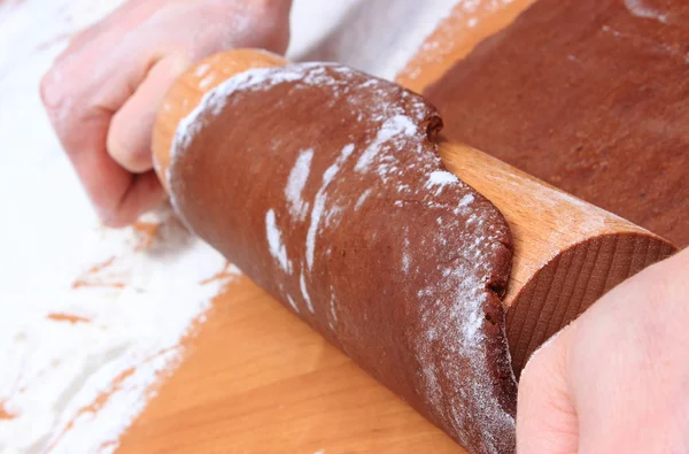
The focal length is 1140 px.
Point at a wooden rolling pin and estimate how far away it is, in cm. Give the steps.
Pixel: (529, 206)
Opposite edges: (180, 82), (621, 279)
Apparent span = √((621 − 180)² + (279 − 82)²) = 483 px
Physical span ≈ 18.0 cm
Depth = focal length × physical span ÷ apparent span = 1140 × 18.0 ÷ 483 = 42.5 cm
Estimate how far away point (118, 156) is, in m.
0.654
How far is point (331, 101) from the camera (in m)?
0.514
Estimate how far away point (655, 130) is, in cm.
53.2
